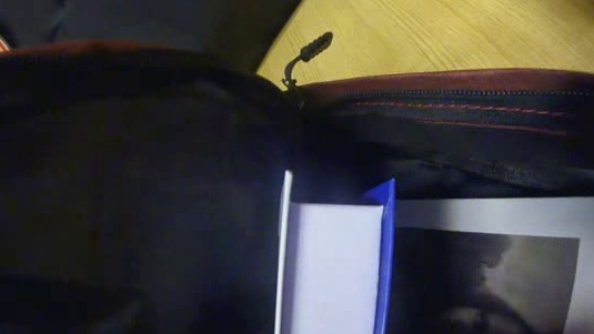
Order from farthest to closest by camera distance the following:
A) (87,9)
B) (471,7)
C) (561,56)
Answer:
(87,9) > (471,7) > (561,56)

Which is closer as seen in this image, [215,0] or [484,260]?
[484,260]

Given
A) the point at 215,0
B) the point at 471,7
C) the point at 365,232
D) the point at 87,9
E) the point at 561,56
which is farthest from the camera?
the point at 215,0

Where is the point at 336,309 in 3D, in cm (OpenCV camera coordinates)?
(1.3, 5.3, 11.0)

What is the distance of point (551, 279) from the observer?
0.413 ft

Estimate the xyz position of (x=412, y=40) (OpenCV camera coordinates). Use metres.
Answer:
(0.098, -0.125, 0.281)

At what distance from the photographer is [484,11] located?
218 mm

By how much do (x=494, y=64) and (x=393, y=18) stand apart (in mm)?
131

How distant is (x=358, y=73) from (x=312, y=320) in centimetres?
28.5

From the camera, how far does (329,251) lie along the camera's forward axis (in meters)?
0.117

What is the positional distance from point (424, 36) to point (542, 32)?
0.108 metres

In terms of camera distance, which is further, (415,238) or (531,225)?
(415,238)

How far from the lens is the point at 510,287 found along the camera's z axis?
0.468ft

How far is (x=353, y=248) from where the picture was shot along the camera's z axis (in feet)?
0.386

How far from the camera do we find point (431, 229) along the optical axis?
19.1 centimetres

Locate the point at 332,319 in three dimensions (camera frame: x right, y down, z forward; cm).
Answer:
(1.2, 5.7, 10.9)

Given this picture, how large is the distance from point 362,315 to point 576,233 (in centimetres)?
10.5

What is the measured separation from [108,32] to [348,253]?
0.434m

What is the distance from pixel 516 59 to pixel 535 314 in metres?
0.176

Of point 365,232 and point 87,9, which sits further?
point 87,9

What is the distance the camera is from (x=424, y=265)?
18.8 cm

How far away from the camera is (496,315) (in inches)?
5.67

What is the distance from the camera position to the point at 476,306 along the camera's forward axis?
15.5 cm
